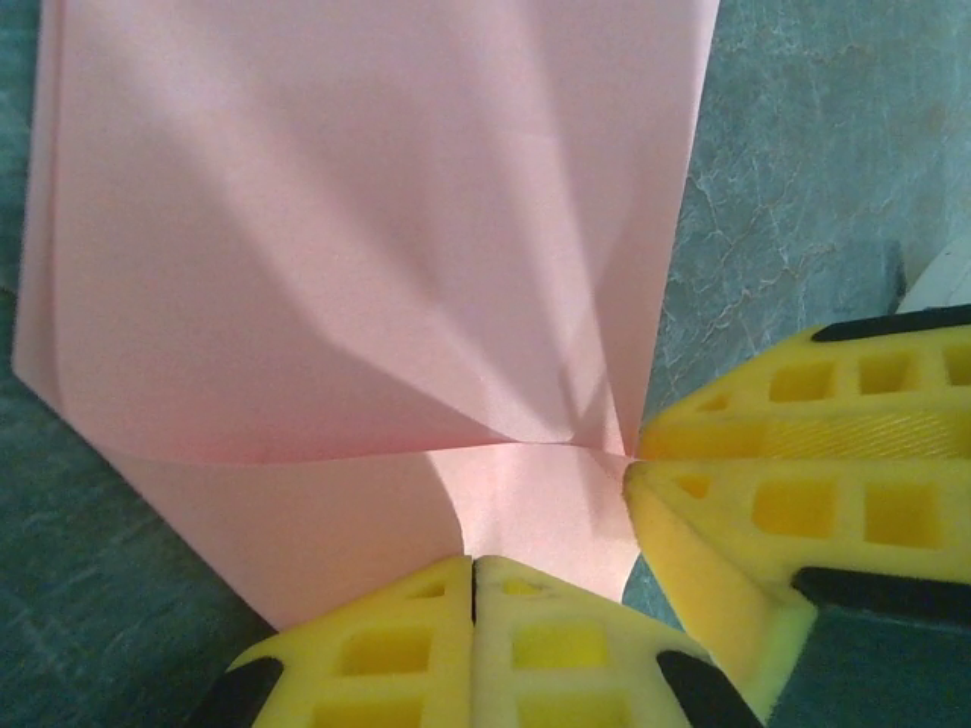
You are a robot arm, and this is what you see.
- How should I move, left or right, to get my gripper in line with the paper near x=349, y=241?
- left
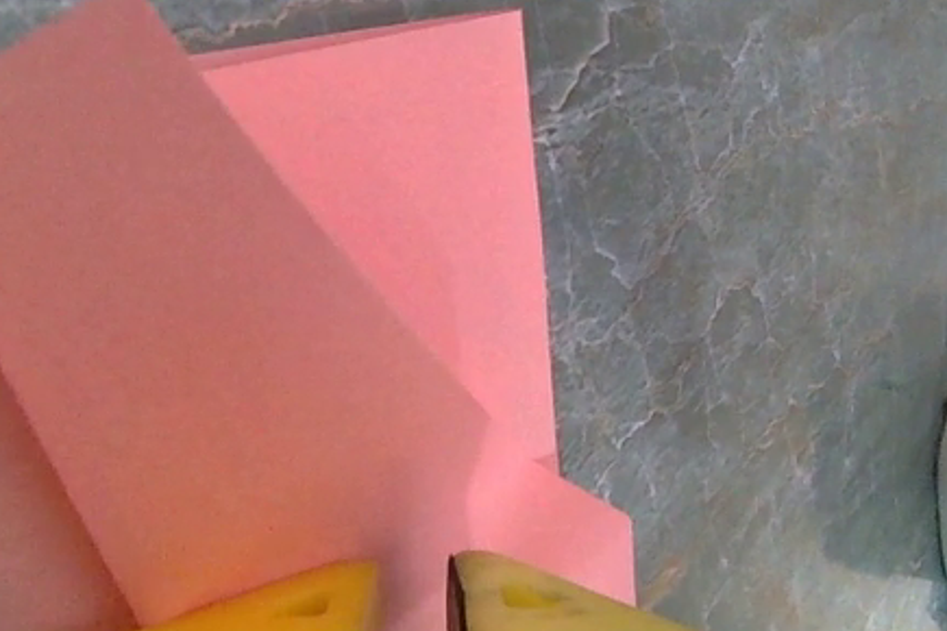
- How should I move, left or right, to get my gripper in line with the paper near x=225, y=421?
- left
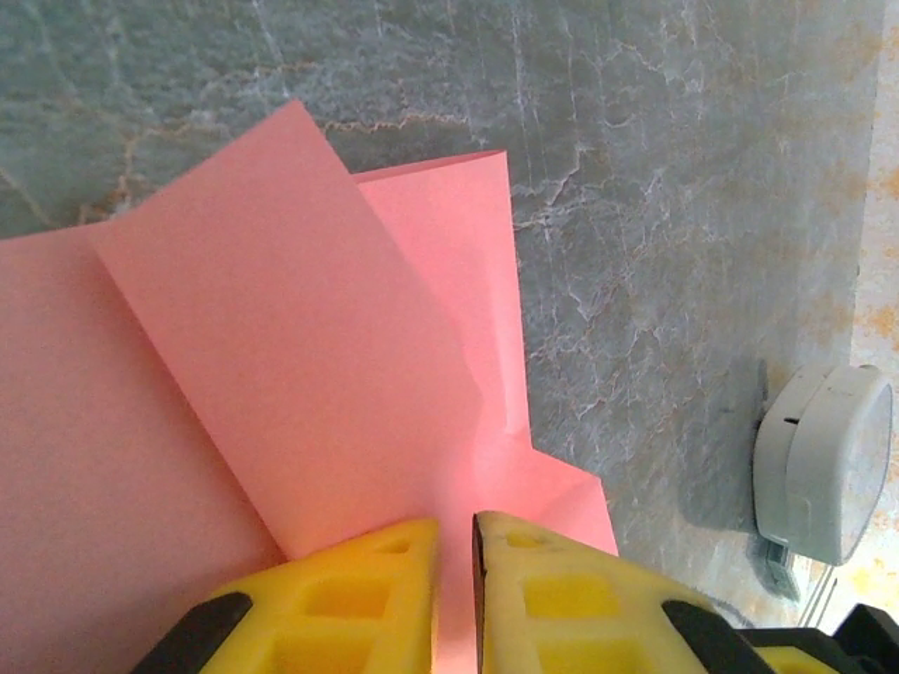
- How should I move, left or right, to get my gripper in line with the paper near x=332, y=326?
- left
